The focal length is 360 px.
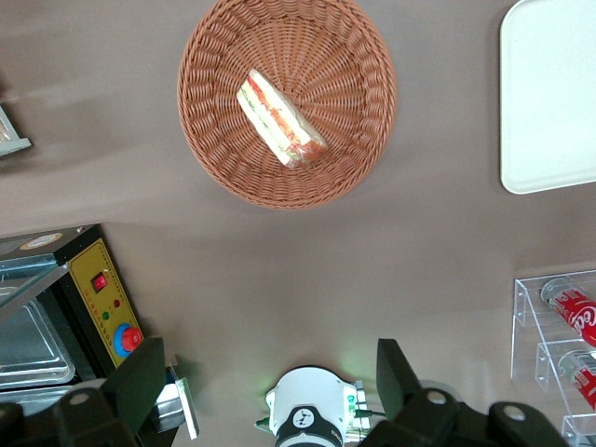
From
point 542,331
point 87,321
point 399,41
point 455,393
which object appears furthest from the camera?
point 455,393

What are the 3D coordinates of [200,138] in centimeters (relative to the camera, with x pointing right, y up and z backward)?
(-14.4, 13.0, -52.1)

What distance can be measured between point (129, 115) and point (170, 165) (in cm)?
9.4

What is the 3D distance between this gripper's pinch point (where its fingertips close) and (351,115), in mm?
426

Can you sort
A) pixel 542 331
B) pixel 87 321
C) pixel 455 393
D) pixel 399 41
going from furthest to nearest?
pixel 455 393
pixel 542 331
pixel 87 321
pixel 399 41

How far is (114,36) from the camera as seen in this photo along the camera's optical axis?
0.513 metres

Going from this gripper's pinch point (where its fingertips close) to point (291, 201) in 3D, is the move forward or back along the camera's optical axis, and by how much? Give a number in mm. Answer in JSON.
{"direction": "forward", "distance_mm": 374}

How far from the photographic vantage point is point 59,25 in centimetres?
51.3

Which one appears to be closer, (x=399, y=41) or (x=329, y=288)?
(x=399, y=41)

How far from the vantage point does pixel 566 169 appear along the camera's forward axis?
542 mm

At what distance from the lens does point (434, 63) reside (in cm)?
50.0

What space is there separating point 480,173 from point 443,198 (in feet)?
0.211

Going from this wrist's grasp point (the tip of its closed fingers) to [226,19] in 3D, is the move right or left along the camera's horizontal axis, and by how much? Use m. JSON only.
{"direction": "left", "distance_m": 0.082}

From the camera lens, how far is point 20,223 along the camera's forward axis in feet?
2.108

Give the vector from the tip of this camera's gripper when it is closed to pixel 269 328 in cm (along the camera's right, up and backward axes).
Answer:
(-4.7, -14.0, -53.3)

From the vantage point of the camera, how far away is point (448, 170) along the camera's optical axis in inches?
21.89

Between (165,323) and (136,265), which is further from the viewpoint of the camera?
(165,323)

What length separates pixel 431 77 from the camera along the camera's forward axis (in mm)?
507

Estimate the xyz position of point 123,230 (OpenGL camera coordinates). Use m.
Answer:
(-0.312, -0.004, -0.634)

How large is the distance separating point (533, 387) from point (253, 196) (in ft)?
2.174

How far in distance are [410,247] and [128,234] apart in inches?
19.29

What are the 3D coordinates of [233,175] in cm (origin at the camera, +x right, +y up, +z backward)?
(-10.1, 8.0, -54.4)

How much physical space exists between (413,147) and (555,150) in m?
0.207

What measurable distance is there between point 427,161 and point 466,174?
64mm

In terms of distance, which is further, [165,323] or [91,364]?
[165,323]

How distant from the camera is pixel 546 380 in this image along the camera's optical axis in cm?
69.5

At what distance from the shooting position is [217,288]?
26.32 inches
